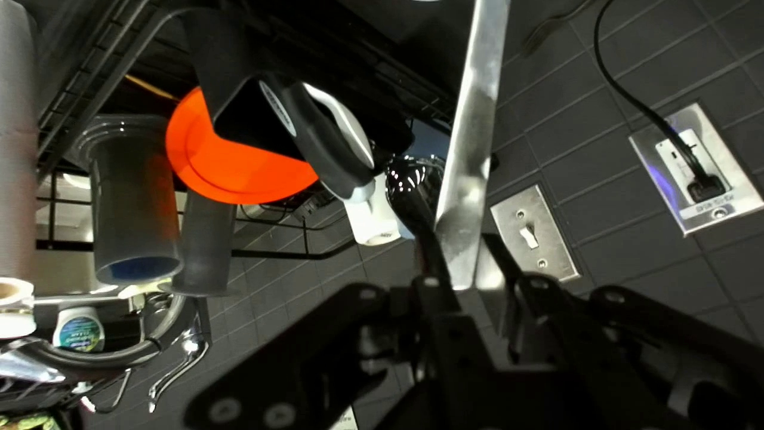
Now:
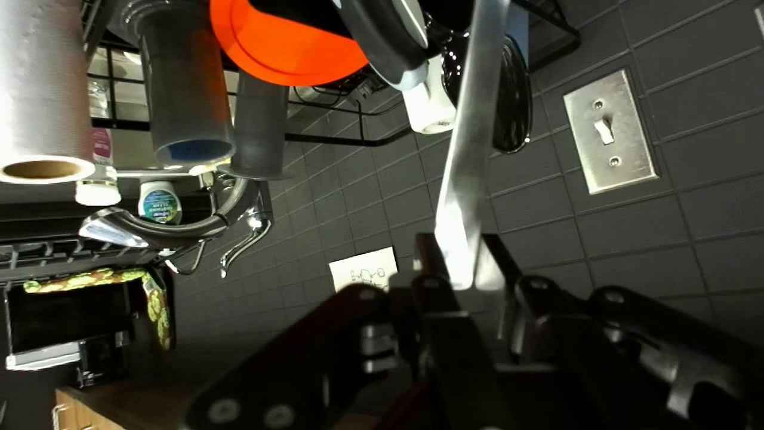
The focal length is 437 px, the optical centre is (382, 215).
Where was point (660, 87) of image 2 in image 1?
[569, 198]
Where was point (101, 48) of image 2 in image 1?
[50, 173]
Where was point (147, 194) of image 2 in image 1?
[65, 323]
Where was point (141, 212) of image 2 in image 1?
[56, 343]
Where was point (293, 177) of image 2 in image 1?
[237, 292]
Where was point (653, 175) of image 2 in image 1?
[576, 275]
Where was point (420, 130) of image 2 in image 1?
[364, 242]
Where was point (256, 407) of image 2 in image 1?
on the gripper
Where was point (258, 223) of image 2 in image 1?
[194, 346]
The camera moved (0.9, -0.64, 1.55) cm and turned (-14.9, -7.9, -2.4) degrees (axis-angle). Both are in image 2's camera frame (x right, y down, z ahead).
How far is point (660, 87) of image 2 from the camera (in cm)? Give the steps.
In image 1: (569, 198)
Lens distortion: small
Corrected for the turn = (569, 198) rotated by (14.9, 7.9, 2.4) degrees = (659, 85)
Disparity in y = 85 − 87 = -2 px, too small to triangulate
Estimated depth ≈ 40.9 cm
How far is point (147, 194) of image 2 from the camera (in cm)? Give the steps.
In image 1: (65, 323)
Lens distortion: small
Corrected for the turn = (65, 323) rotated by (14.9, 7.9, 2.4) degrees = (154, 192)
Disparity in x = 154 − 147 = 7 px, too small to triangulate
Estimated depth ≈ 102.8 cm
